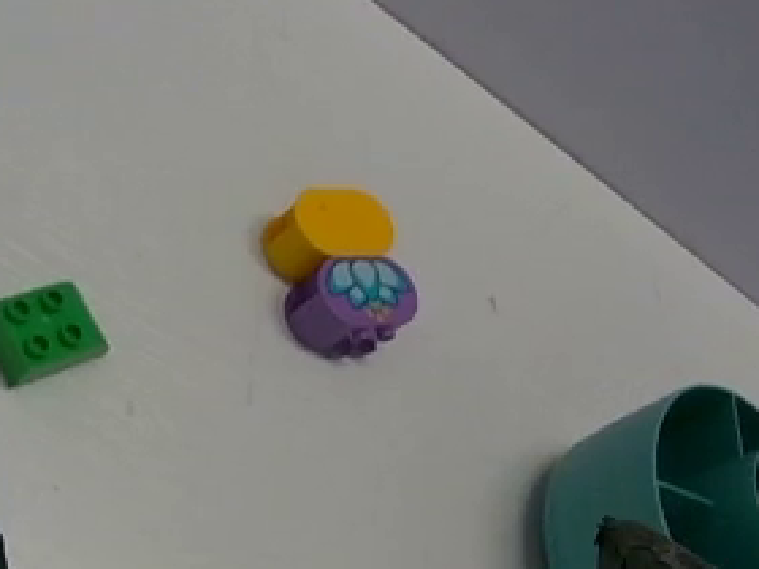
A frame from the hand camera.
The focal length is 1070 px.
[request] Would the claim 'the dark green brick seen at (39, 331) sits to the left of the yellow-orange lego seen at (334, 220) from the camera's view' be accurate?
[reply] yes
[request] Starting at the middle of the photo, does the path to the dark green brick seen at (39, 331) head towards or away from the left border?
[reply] towards
